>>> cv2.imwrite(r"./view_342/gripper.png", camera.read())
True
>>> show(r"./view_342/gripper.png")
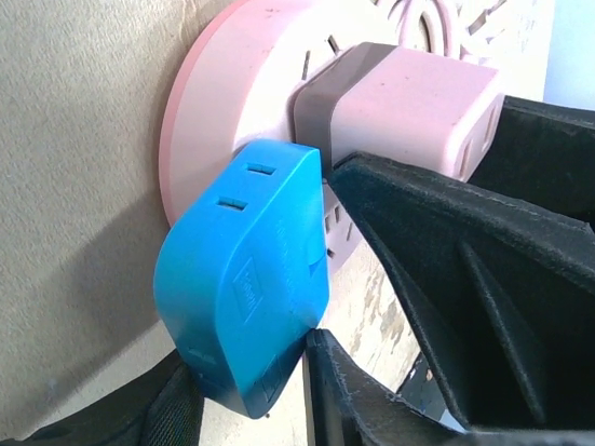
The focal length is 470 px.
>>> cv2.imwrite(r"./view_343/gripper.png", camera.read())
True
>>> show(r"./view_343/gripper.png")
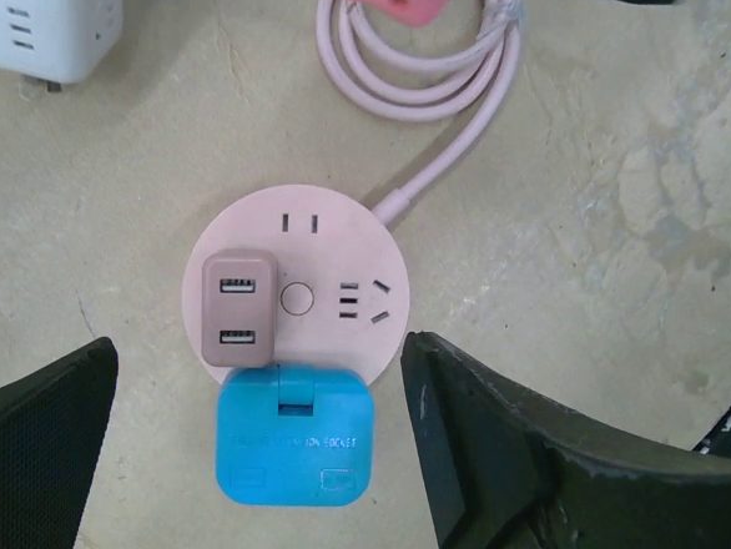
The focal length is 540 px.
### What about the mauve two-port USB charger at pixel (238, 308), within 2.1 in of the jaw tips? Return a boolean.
True

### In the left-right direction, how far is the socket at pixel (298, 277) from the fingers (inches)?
right: 0.4

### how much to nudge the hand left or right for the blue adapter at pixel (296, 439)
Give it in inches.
right: 0.3

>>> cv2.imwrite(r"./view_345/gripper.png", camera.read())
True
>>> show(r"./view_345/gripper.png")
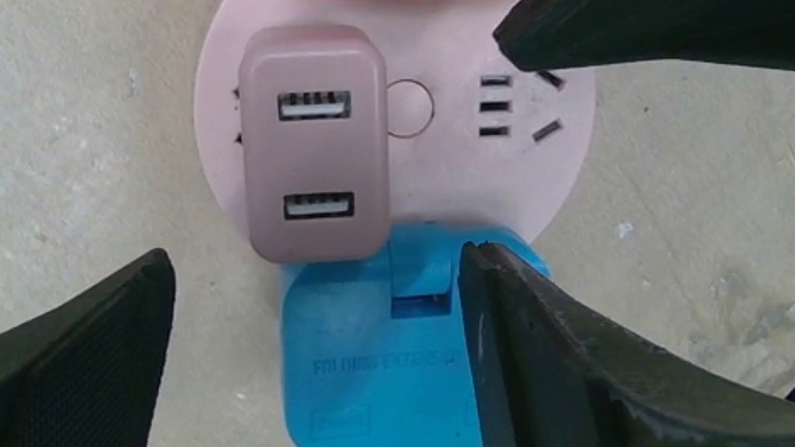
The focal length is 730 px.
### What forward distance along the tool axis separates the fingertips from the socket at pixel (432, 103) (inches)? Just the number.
1.7

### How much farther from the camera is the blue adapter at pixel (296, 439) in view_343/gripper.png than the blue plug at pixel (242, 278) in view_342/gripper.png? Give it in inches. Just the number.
4.9

